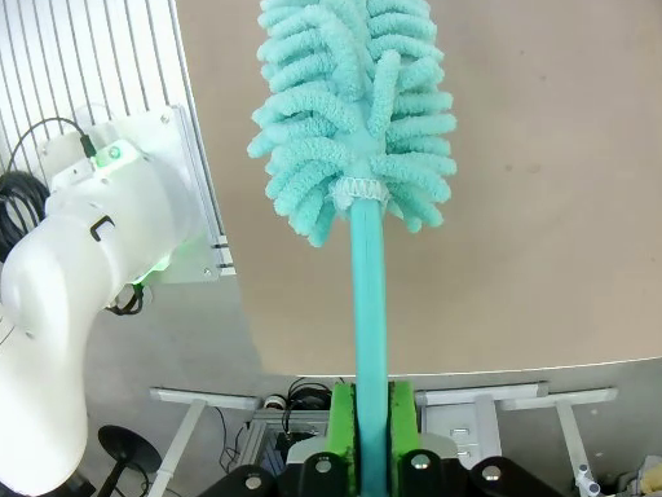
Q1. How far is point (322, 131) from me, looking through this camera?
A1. Around 13.5 cm

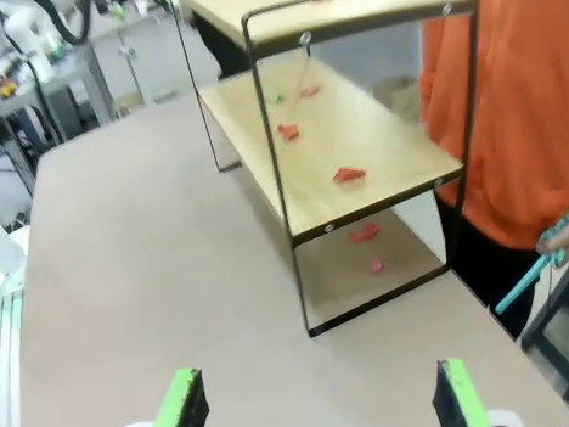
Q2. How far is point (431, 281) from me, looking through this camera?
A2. Around 53.0 cm

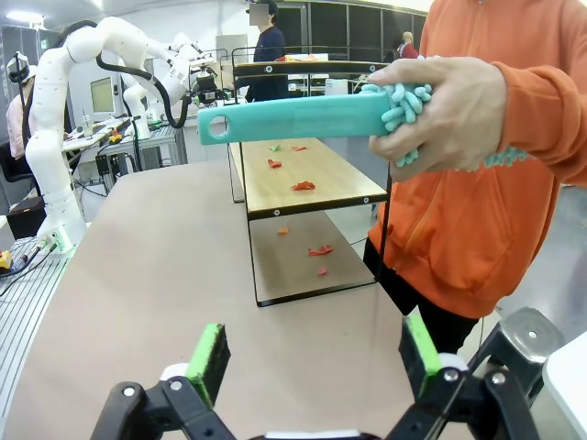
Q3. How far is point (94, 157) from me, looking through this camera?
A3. Around 233.2 cm

